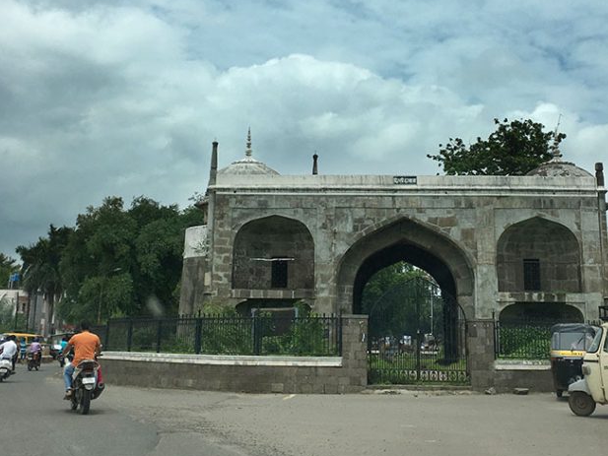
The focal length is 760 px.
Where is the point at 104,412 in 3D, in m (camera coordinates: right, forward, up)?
(-3.01, 11.88, -2.79)

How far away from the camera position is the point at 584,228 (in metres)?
25.3

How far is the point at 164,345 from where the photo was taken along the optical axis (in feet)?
59.5

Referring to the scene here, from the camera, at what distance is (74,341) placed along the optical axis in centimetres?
1159

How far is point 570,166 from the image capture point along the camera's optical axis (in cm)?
2824

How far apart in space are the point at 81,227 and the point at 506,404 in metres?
34.3

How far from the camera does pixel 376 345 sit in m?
17.9

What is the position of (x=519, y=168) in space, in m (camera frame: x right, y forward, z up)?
(10.60, 36.89, 2.90)

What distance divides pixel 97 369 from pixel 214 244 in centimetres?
1442

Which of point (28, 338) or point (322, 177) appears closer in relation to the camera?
point (322, 177)

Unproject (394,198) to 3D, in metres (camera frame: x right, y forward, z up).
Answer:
(3.07, 25.66, 1.00)

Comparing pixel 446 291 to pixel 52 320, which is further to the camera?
pixel 52 320

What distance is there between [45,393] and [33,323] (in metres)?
58.9

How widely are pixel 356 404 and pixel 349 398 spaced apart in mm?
1395

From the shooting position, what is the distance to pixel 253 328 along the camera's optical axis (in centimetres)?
1689

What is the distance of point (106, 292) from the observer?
129 ft

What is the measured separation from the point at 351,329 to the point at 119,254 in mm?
25538

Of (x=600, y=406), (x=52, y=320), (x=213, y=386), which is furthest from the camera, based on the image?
(x=52, y=320)

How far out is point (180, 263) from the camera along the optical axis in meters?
40.5

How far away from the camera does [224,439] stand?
8842mm

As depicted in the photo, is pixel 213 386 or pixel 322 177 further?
pixel 322 177

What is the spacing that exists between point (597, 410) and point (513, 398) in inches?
104

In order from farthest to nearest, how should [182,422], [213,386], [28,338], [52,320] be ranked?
[52,320] → [28,338] → [213,386] → [182,422]
